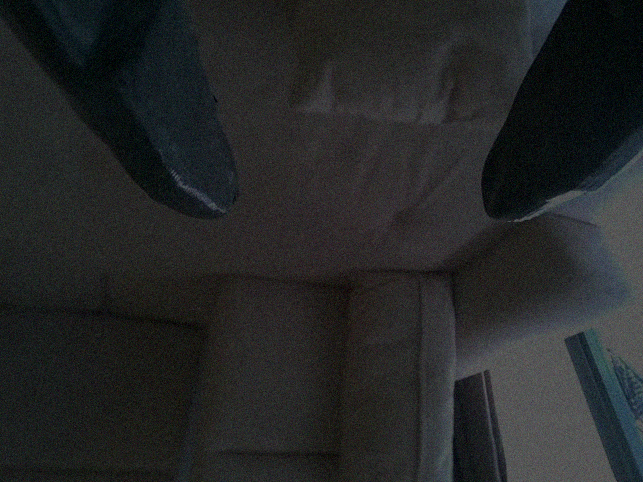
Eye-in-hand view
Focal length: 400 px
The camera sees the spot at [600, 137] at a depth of 2.6 in.
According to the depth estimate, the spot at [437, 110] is 17.4 in from the camera.
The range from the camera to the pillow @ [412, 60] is 15.5 in.
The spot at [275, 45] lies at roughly 20.1 in from the camera.
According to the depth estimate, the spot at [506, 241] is 35.4 in from the camera.
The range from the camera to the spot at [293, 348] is 38.0 in.
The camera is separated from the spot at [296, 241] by 33.9 in.
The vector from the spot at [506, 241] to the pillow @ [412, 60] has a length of 24.7 in.
